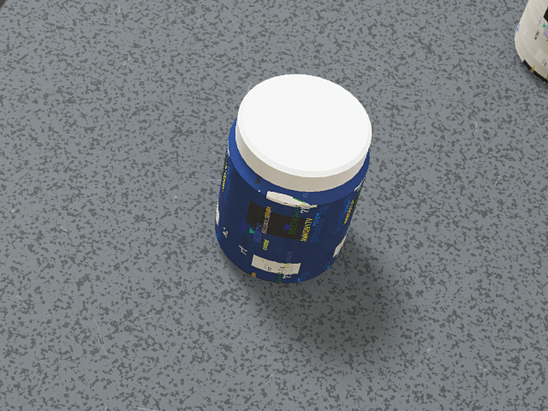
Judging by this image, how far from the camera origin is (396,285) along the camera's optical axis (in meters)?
0.60

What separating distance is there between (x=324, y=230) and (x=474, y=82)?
7.92 inches

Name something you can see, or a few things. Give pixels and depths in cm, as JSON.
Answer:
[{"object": "jar", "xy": [292, 177], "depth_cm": 52.1}]

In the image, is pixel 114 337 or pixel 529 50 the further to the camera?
pixel 529 50

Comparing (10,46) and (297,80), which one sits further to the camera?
(10,46)

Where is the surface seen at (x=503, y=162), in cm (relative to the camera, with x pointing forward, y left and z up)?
(66.7, -13.7, 2.6)

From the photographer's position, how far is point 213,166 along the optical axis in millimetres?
634

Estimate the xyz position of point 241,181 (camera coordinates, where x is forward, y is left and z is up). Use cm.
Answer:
(54.0, 1.6, 1.2)

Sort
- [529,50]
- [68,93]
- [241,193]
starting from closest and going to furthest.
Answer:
[241,193]
[68,93]
[529,50]

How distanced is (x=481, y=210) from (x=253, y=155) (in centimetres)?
17.6

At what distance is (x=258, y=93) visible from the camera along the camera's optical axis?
1.784 feet

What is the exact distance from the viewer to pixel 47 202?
603 millimetres

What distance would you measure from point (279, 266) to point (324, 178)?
71 millimetres

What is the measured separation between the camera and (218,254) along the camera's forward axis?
598mm

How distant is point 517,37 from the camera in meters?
0.72

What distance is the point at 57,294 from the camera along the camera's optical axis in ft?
1.87

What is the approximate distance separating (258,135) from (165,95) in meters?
0.15

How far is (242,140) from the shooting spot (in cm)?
52.9
